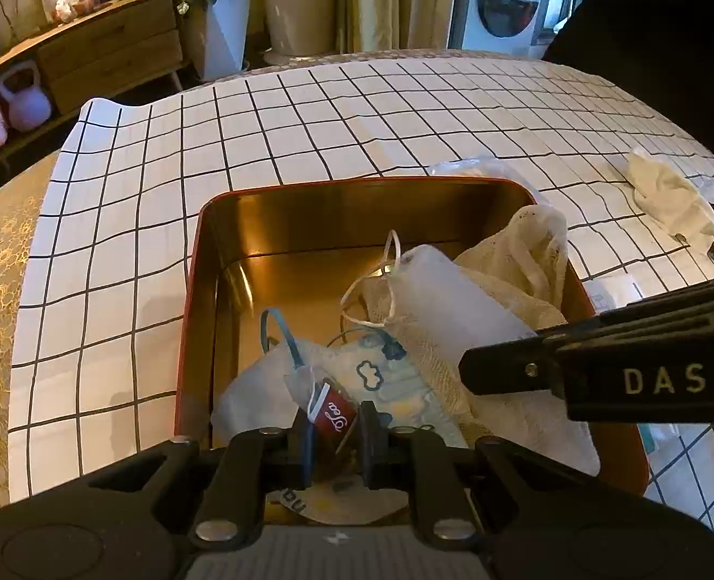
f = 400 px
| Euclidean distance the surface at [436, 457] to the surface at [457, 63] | 0.543 m |
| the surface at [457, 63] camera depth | 0.483 m |
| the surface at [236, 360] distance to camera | 0.210 m |
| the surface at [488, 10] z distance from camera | 1.445 m |
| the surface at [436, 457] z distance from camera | 0.086 m |
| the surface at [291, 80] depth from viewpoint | 0.420 m |
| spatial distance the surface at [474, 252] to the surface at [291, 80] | 0.333 m |
